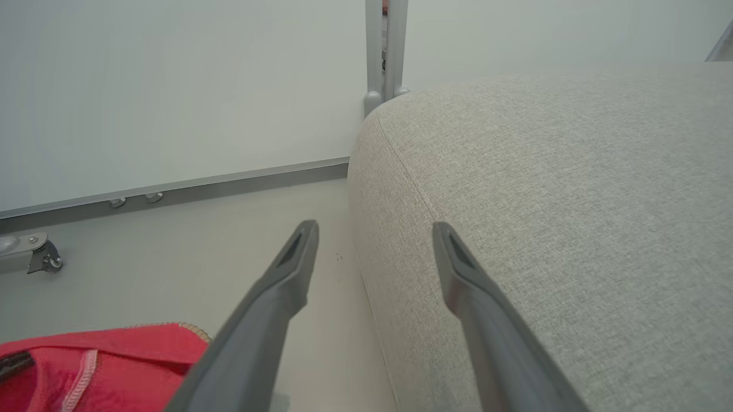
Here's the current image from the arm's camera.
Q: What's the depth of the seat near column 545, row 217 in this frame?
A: approx. 0.198 m
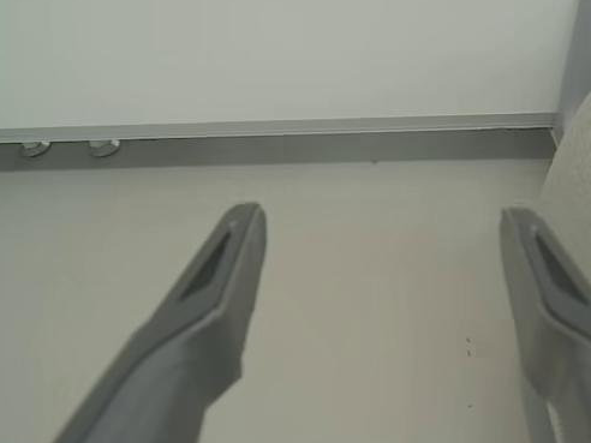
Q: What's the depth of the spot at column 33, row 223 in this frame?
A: approx. 0.776 m
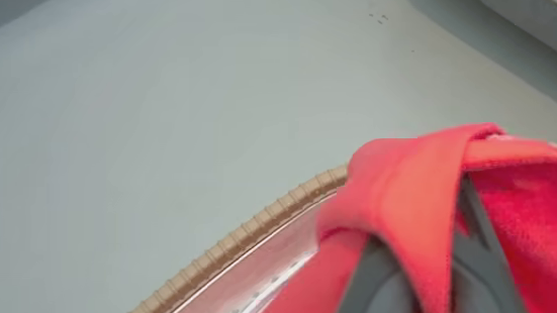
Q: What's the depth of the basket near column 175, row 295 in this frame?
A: approx. 0.278 m
